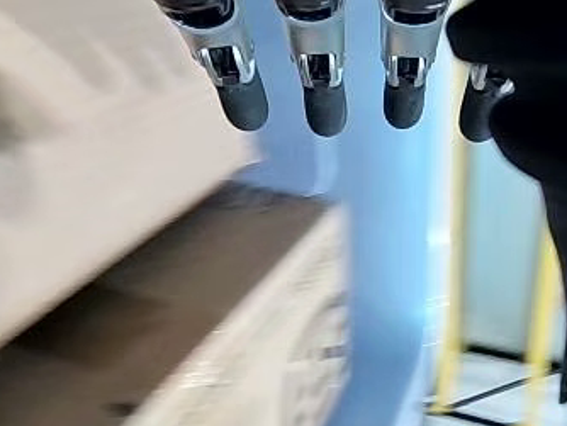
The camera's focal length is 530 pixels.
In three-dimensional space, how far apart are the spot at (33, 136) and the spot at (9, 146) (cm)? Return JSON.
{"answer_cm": 0.8}
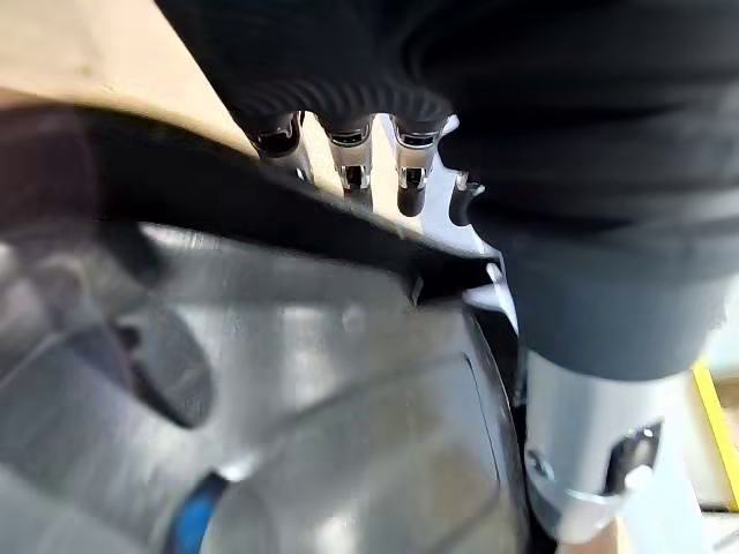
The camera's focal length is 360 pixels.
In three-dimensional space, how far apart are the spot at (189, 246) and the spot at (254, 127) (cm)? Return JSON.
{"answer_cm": 5.6}
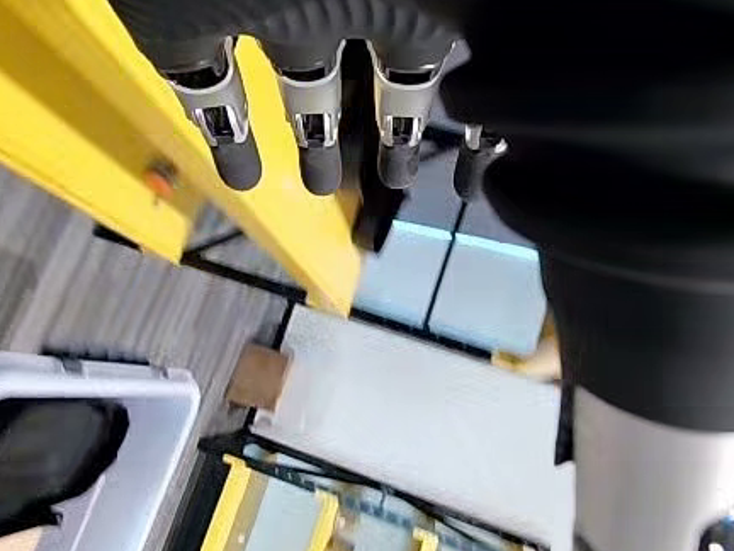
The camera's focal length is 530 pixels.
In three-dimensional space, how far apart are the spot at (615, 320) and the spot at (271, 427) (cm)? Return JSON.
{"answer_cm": 186.0}
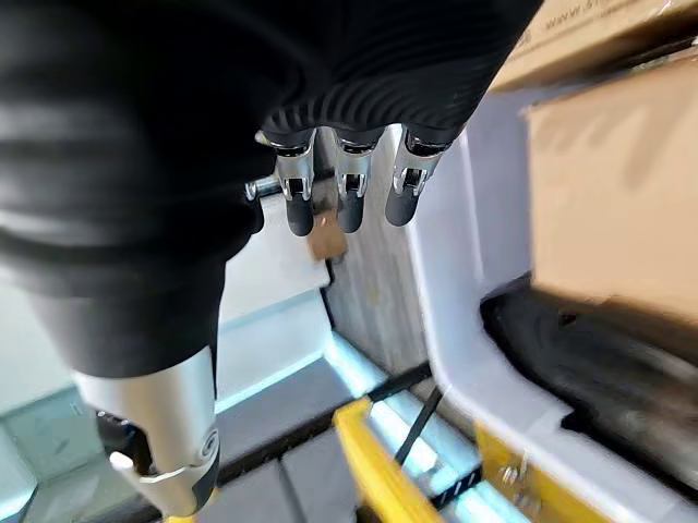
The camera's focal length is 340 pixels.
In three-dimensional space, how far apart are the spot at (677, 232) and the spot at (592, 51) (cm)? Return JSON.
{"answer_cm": 14.4}
